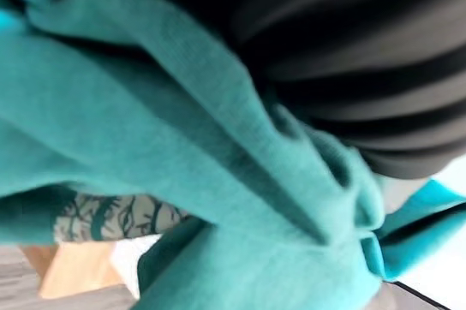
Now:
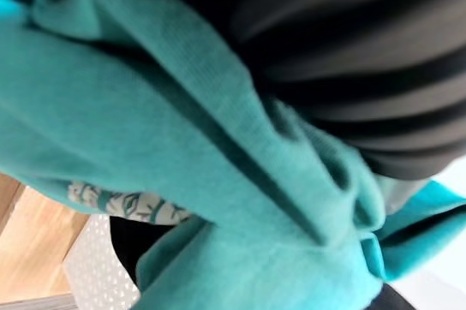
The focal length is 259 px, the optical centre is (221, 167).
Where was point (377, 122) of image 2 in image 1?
on the gripper
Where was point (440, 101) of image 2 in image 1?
on the gripper
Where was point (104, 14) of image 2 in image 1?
on the gripper
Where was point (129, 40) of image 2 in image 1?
on the gripper
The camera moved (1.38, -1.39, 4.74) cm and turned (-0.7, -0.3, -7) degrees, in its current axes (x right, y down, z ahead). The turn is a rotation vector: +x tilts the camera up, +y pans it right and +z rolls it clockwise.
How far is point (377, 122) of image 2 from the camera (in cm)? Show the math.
Match in image 1: it moves with the camera, so can't triangulate
Depth by eye: about 7.0 cm
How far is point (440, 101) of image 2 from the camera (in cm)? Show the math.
Match in image 1: it moves with the camera, so can't triangulate
Depth by eye: about 6.3 cm
